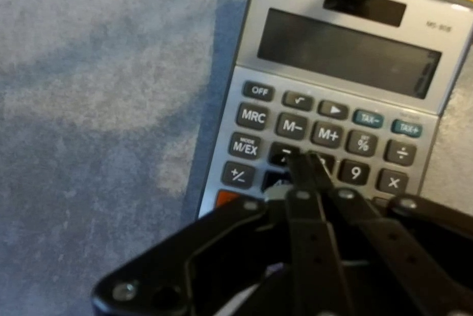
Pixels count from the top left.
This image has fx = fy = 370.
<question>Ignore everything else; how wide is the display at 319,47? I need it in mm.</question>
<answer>Roughly 23 mm.</answer>
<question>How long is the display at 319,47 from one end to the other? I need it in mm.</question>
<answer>Roughly 82 mm.</answer>
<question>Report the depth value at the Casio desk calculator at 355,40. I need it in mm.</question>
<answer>Roughly 173 mm.</answer>
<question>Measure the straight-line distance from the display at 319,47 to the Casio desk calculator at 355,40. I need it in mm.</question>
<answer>Roughly 17 mm.</answer>
